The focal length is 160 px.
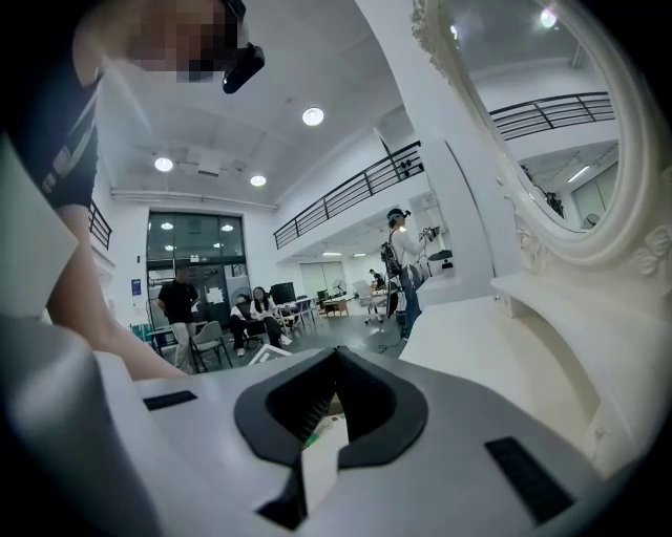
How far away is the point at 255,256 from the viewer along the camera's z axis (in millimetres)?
5437

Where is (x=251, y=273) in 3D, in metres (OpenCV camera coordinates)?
(-2.967, 0.142, 5.196)

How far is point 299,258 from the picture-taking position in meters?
6.477

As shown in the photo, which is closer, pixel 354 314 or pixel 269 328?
pixel 269 328

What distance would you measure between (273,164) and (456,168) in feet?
17.406

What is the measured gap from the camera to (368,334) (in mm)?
2506

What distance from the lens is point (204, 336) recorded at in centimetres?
171.7

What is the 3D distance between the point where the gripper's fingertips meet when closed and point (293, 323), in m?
4.270

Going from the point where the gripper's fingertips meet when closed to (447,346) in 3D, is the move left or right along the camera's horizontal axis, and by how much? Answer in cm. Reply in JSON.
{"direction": "right", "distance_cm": 28.0}

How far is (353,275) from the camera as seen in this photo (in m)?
7.599

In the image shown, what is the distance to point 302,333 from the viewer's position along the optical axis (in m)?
3.494

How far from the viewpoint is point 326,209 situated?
453.7 cm

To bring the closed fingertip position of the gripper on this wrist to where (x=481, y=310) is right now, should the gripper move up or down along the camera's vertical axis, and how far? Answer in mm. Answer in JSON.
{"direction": "down", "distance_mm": 93}

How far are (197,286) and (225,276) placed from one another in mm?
963

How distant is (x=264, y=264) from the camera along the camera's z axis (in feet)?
18.352

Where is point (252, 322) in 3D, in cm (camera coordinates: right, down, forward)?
(-139.4, 89.2, 240.7)

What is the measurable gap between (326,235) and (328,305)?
2.104 m

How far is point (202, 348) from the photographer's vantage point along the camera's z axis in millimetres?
1779

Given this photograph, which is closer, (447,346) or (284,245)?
(447,346)

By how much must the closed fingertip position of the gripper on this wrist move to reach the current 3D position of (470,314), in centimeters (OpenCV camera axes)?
(47.6, 10.4, 33.9)

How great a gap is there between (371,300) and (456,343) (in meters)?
2.758

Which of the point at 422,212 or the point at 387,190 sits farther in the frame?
the point at 422,212

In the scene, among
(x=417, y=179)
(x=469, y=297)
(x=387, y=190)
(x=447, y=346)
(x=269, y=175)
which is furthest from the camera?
(x=269, y=175)

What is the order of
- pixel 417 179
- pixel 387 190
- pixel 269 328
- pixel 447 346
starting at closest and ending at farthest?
pixel 447 346
pixel 269 328
pixel 417 179
pixel 387 190

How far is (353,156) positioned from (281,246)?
12.939 ft

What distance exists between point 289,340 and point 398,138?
597.3cm

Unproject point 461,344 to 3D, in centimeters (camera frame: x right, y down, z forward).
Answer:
(30.2, 18.2, 30.4)
